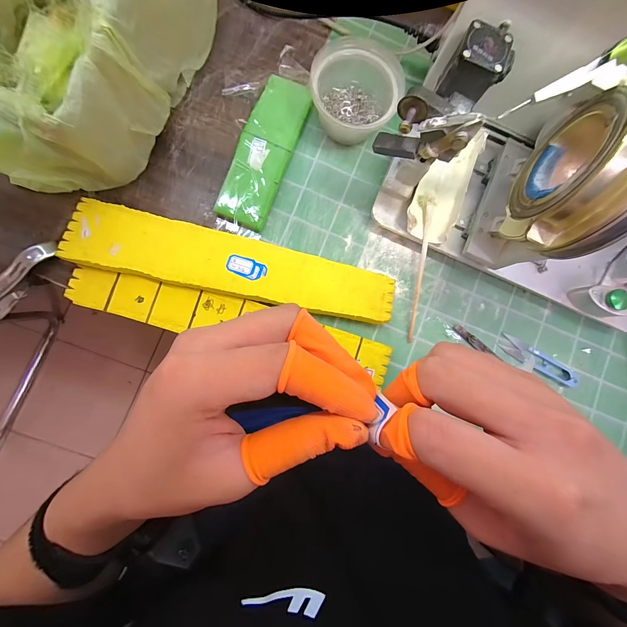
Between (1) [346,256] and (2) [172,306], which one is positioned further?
(1) [346,256]

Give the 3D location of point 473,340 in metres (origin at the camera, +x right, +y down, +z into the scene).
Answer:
(0.190, 0.032, 0.344)

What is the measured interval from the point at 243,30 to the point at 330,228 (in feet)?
0.882

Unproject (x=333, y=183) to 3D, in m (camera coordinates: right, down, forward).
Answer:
(0.024, -0.157, 0.349)

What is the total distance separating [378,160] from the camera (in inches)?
14.02

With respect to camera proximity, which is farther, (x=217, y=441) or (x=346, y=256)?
(x=346, y=256)

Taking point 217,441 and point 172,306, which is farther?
point 172,306

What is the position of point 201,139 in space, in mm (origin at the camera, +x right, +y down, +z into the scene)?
(-132, -204, 340)

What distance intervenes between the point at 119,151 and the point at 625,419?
0.649 m

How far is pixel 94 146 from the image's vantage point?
26.2cm

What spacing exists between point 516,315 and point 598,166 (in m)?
0.214

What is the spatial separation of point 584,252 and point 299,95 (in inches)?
13.09

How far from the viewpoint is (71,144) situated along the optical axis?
25.0cm

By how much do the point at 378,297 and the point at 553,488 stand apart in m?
0.238

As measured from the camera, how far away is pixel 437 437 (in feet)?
0.367

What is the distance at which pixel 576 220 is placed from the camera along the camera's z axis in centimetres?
20.1

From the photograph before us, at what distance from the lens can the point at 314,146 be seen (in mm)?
351

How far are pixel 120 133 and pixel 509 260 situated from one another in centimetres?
40.7

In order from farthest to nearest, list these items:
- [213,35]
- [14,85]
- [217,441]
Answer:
[213,35]
[14,85]
[217,441]

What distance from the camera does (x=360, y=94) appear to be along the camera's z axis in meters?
0.342

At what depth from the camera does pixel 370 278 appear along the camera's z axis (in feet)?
1.078

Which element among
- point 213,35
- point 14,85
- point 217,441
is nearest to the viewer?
point 217,441

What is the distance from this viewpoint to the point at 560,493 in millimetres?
101
